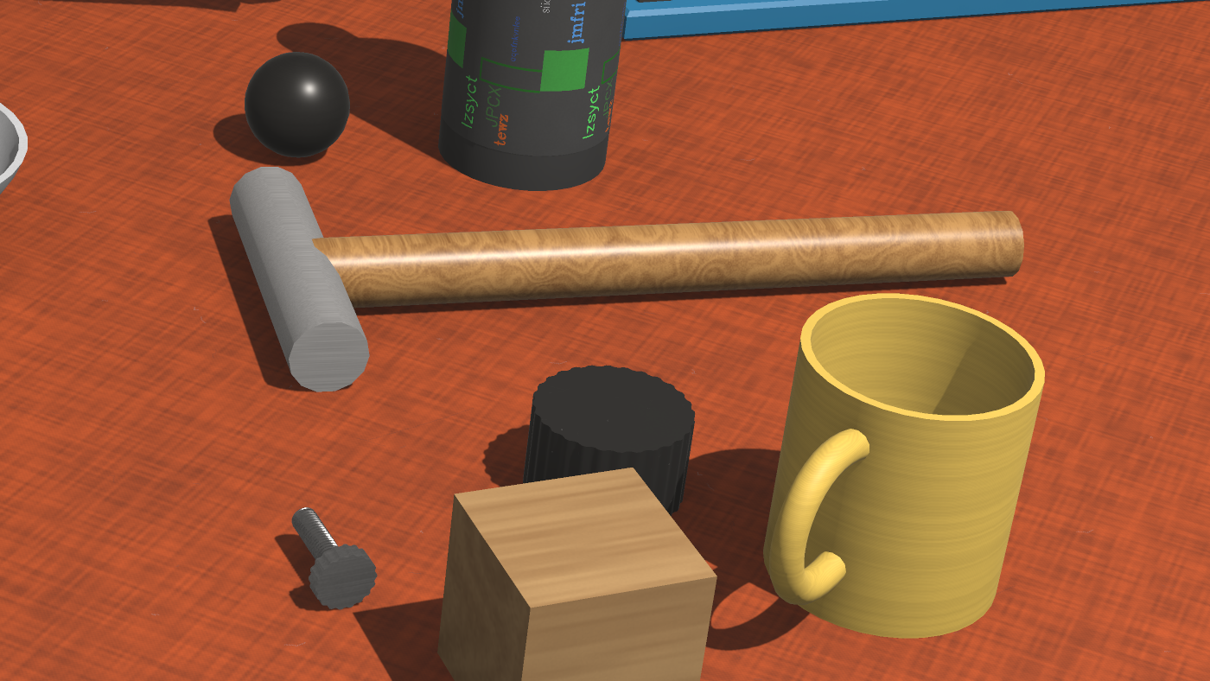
Q: Depth of the mug at (898, 468) from the viewer?
A: 79.3 cm.
Q: Is the bolt at (334, 563) farther from the camera than the ball at (296, 105), or is it the other way around?
A: The ball.
Q: The mug at (898, 468) is how far from the bolt at (334, 563)?
A: 16.5 cm.
Q: Please report the distance between the lens and the spot at pixel (586, 152).
A: 105.0 cm.
Q: farther from camera: the spot at pixel (481, 631) than the spot at pixel (597, 75)?
A: No.
